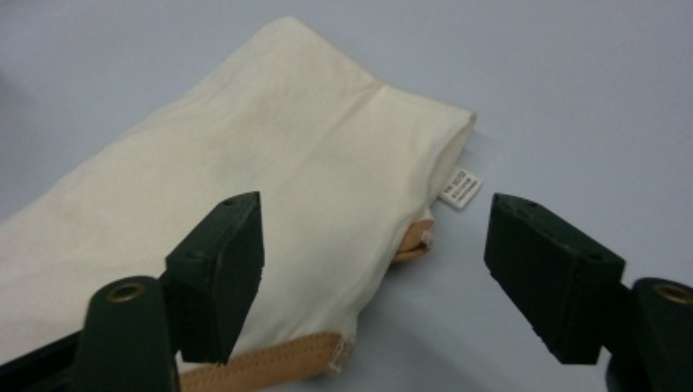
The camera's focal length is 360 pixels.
Question: I want to know how far the point at (x=280, y=302) is from the camera. Tell me briefly.
Answer: 14.2 centimeters from the camera.

Question: how much deeper in the frame is the point at (x=509, y=74) than the point at (x=430, y=255)
Tell me briefly.
Answer: 4.9 centimeters farther.

Question: From the viewpoint of this shot, is the point at (x=608, y=322) under 4 centimeters away? Answer yes or no.
Answer: No.

Question: Along the viewing direction, how far away is the point at (x=283, y=26)? Answer in a sentence.
Answer: I'd estimate 19.4 centimeters.

Question: Please report the distance between the lens and the point at (x=206, y=157). Tell me briefly.
Answer: 17.7 centimeters or so.

Question: Estimate the camera's range to the point at (x=429, y=151). Answer in a sentence.
Answer: The camera is 17.1 centimeters from the point at (x=429, y=151).

